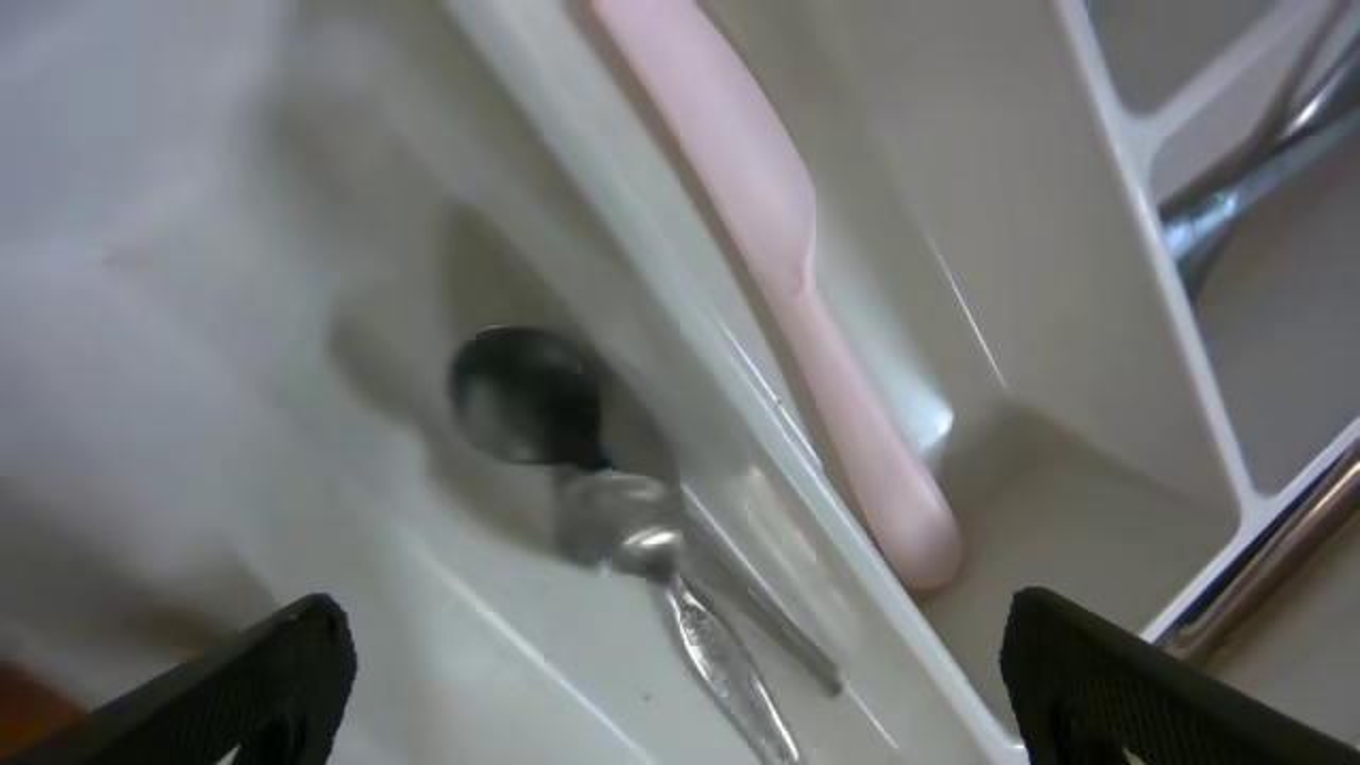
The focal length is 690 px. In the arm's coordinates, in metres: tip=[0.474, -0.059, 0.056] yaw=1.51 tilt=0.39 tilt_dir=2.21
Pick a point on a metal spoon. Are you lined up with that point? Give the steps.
Metal spoon: pixel (521, 398)
Where the gripper would land: (594, 481)
Error right in the picture ≈ -0.015 m
Error up in the picture ≈ 0.021 m
Picture right, in the arm's axes = (cos(yaw), sin(yaw)) = (cos(1.51), sin(1.51)) = (0.061, 0.998)
Picture up, in the arm's axes = (-sin(yaw), cos(yaw)) = (-0.998, 0.061)
Move = error right × picture right + error up × picture up = -0.015 × (0.061, 0.998) + 0.021 × (-0.998, 0.061) = (-0.022, -0.014) m
Goal = tip + move = (0.474, -0.059) + (-0.022, -0.014) = (0.452, -0.073) m
Length of the move = √((-0.022)² + (-0.014)²) = 0.026 m
Lined up (within 0.02 m)? 0.026 ≥ 0.02, so no
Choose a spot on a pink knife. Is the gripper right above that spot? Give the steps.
Pink knife: pixel (797, 279)
Where the gripper would land: (594, 481)
Error right in the picture ≈ 0.047 m
Error up in the picture ≈ 0.044 m
Picture right, in the arm's axes = (cos(yaw), sin(yaw)) = (cos(1.51), sin(1.51)) = (0.061, 0.998)
Picture up, in the arm's axes = (-sin(yaw), cos(yaw)) = (-0.998, 0.061)
Move = error right × picture right + error up × picture up = 0.047 × (0.061, 0.998) + 0.044 × (-0.998, 0.061) = (-0.041, 0.050) m
Goal = tip + move = (0.474, -0.059) + (-0.041, 0.050) = (0.433, -0.009) m
Length of the move = √((-0.041)² + 0.050²) = 0.065 m
Lined up (within 0.02 m)? 0.065 ≥ 0.02, so no
